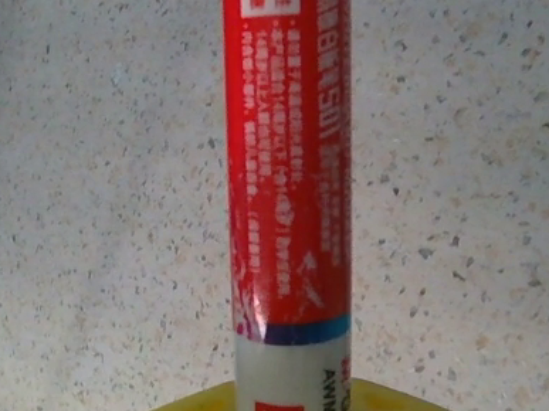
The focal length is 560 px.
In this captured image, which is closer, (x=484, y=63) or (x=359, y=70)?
(x=484, y=63)

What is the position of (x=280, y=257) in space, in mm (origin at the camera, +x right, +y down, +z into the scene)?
(1, 6, 60)

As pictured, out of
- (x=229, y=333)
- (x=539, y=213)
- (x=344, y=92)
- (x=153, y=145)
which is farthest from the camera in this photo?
(x=153, y=145)

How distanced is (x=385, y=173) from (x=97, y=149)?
0.15m

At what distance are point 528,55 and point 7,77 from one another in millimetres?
286

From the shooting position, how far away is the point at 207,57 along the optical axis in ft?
0.74

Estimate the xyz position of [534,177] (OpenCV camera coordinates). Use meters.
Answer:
(0.071, -0.008, 0.149)

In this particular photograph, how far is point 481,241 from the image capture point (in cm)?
15.7

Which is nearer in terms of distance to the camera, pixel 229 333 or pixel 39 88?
pixel 229 333

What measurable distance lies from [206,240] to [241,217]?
163mm

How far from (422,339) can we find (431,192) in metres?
0.04

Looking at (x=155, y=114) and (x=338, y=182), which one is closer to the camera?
(x=338, y=182)

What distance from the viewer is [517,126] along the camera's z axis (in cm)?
15.2

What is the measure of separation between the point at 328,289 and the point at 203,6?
0.19 m

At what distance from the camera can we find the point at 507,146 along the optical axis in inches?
6.03

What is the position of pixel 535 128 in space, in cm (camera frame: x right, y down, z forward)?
(7.1, -2.1, 14.9)

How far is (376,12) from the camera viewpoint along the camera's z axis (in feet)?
0.59

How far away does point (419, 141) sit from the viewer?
0.555ft

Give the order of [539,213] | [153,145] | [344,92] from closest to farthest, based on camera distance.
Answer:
[344,92] < [539,213] < [153,145]

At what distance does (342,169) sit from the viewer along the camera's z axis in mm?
61

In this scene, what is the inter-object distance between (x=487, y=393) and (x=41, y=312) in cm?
22.8

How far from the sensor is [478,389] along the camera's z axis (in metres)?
0.15

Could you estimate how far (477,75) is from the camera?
0.521 ft
